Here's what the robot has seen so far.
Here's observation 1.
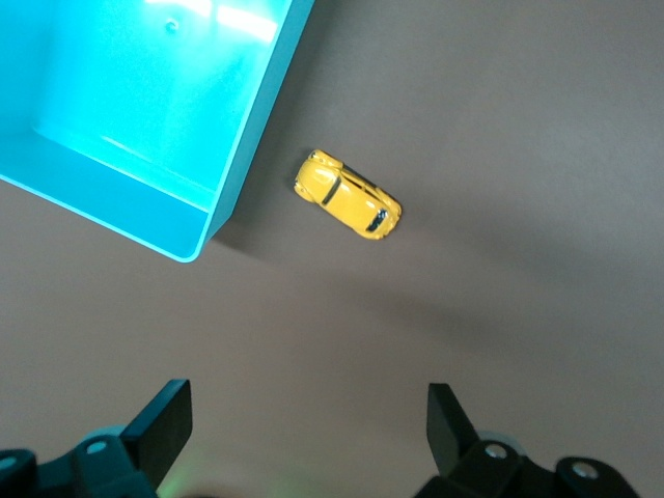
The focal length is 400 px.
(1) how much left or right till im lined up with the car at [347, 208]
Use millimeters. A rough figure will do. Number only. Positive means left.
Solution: -21
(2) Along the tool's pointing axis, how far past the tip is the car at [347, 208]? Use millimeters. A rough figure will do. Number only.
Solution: 216
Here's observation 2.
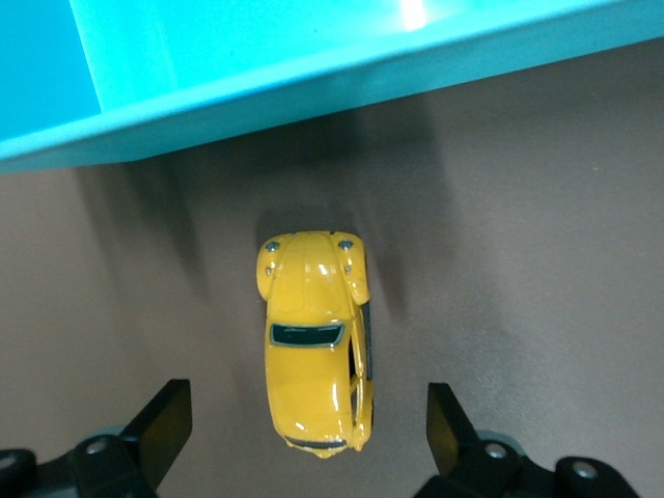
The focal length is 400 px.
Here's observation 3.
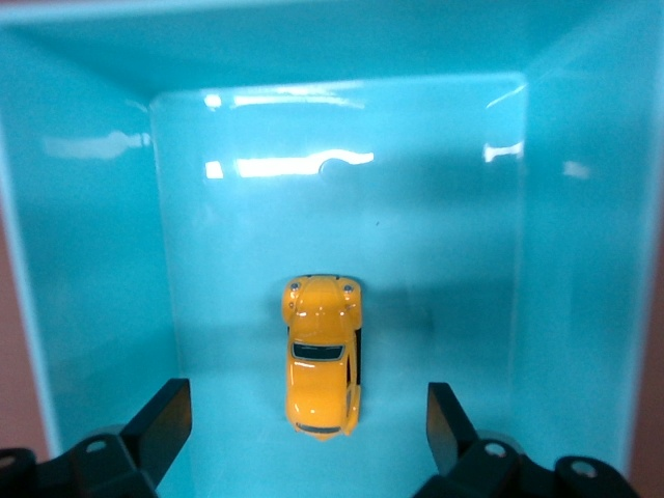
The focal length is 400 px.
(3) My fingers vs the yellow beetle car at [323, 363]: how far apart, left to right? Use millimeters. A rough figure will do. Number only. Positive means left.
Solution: -4
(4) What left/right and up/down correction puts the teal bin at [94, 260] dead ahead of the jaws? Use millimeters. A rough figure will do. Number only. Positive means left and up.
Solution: 106, 56
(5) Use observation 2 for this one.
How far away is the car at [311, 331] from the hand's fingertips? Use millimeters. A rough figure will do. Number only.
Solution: 32
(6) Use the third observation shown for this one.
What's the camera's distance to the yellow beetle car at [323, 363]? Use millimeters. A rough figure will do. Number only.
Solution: 220
